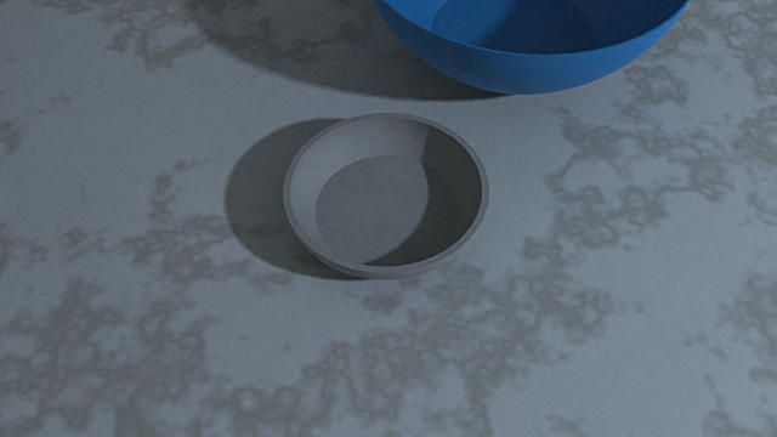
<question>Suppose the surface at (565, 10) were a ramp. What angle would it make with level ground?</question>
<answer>0°.</answer>
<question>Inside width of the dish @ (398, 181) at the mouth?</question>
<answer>8cm.</answer>
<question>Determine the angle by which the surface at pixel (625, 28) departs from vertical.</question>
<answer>44°.</answer>
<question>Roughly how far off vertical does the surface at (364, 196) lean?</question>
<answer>90°.</answer>
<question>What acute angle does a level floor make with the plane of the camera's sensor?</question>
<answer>37°.</answer>
